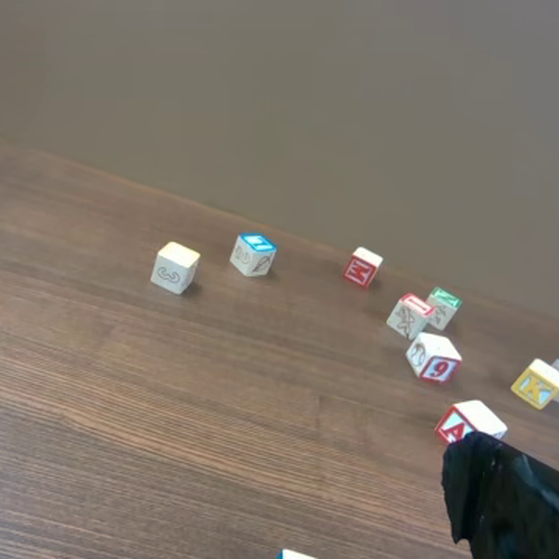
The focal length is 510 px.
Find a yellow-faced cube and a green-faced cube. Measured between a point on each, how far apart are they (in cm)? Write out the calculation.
Yellow-faced cube: at (536, 387), depth ≈ 45.3 cm
Green-faced cube: at (447, 303), depth ≈ 51.8 cm
Difference in the image plane ≈ 9.0 cm
Depth difference = 51.8 - 45.3 = 6.5 cm
Total distance = √(difference in the image plane² + depth difference²) = √(9.0² + 6.5²) = 11.1 cm
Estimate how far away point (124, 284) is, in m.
0.428
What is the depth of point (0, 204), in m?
0.479
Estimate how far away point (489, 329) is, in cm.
56.2
